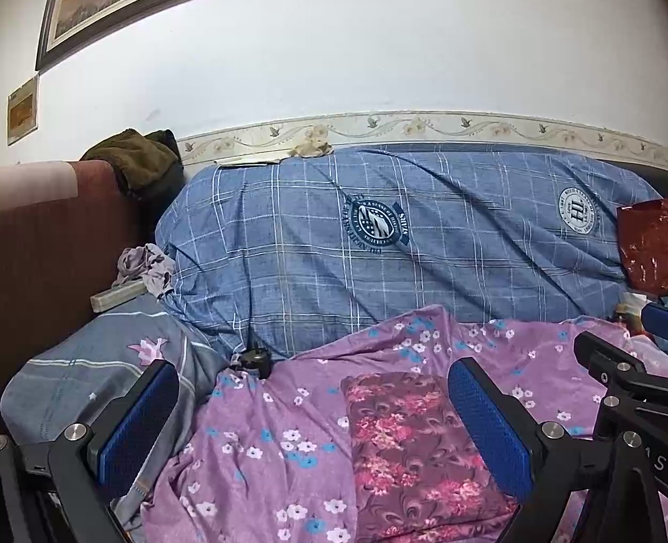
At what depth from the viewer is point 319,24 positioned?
103.0 centimetres

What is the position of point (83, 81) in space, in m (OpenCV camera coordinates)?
(-1.193, -0.929, 1.098)

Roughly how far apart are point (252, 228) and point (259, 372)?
401 mm

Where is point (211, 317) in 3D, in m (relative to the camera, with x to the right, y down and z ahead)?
(-0.335, 0.128, 0.883)

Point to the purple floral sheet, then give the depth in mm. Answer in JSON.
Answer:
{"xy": [276, 441], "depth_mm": 555}

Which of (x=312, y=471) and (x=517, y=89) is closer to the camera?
(x=312, y=471)

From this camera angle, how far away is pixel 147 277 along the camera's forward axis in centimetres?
101.0

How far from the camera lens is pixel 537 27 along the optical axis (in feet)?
3.00

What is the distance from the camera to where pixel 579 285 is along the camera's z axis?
784 millimetres

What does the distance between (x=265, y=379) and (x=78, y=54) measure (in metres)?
1.75

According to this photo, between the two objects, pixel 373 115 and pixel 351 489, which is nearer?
pixel 351 489

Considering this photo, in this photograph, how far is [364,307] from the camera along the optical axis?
0.86m

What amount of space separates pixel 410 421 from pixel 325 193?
62.5cm

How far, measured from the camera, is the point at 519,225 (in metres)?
0.80

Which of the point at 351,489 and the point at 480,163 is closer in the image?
the point at 351,489

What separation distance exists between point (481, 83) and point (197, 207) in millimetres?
1121

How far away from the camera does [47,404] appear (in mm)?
444

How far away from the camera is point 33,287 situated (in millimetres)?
622
